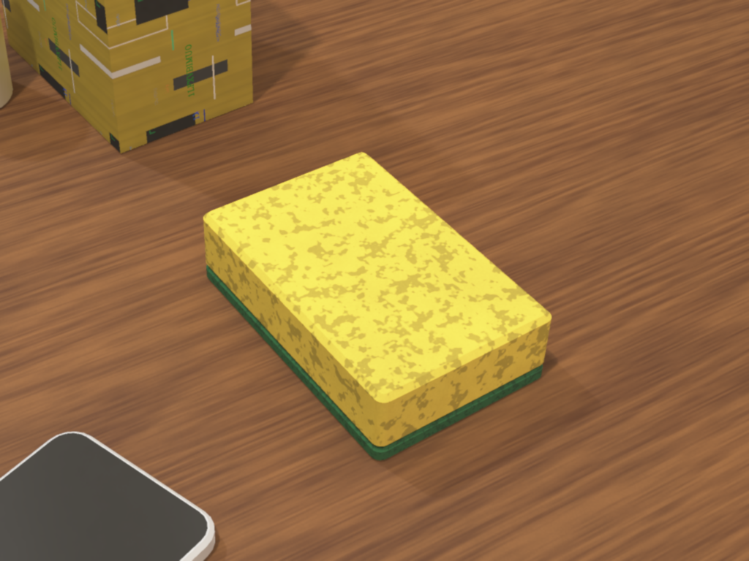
The width across the sponge at pixel 375,302 works out to 7.8 cm.
